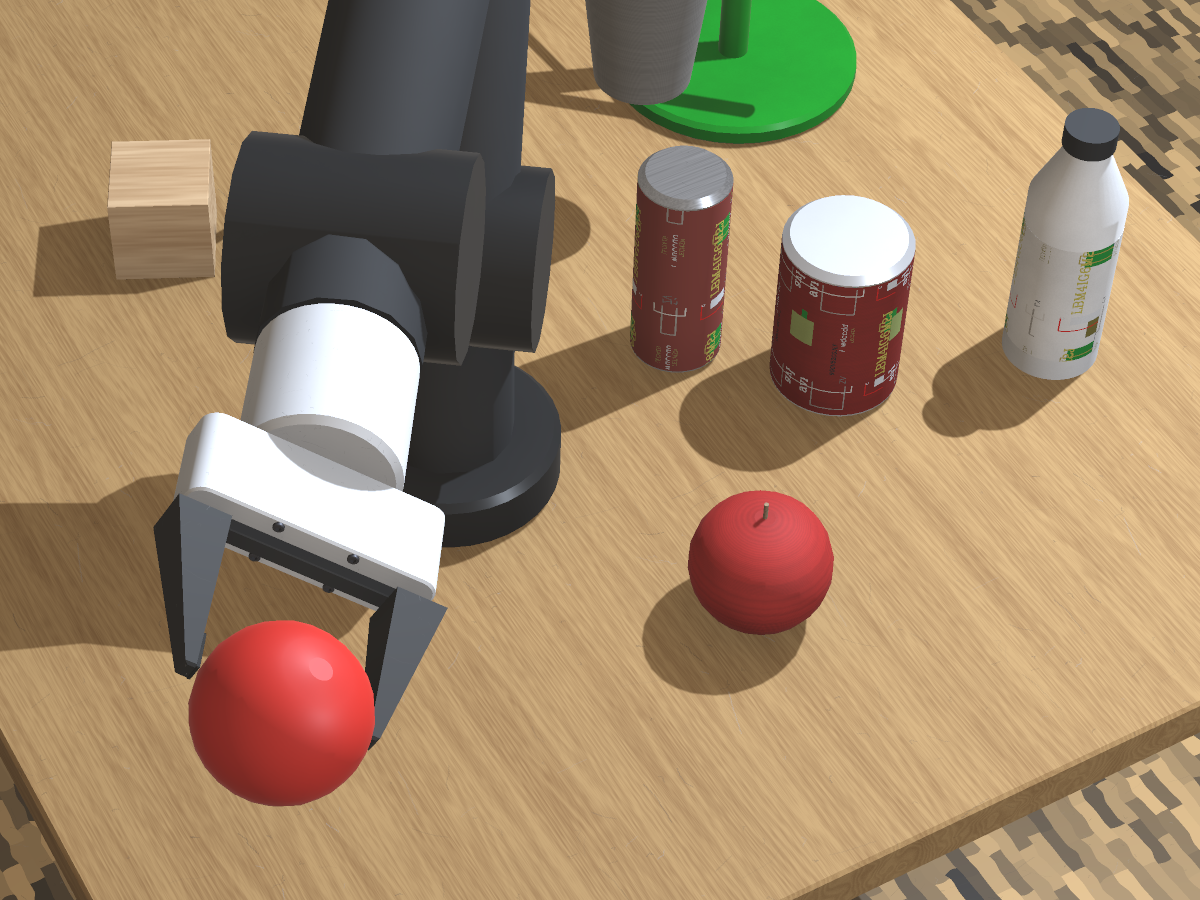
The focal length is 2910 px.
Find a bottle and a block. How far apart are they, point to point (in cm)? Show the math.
Bottle: at (1067, 252), depth: about 162.0 cm
Block: at (162, 209), depth: about 169.1 cm
Difference in the image plane: about 51.5 cm
Depth difference = 169.1 - 162.0 = 7.1 cm
Total distance = sqrt(difference in the image plane^2 + depth difference^2) = sqrt(51.5^2 + 7.1^2) = 52.0 cm
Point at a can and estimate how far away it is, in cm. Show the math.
Position in the image: (841, 304)
Opposite edges: (824, 414), (855, 196)
Span in the image = sqrt((855 - 824)^2 + (414 - 196)^2) = 220 px
Physical span: about 12.6 cm
Distance from the camera = focal length * physical span / span in the image = 2910 * 12.6 / 220 = 166.7 cm
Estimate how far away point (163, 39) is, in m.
1.88
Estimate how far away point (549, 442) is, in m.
1.60
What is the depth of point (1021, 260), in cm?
165.1
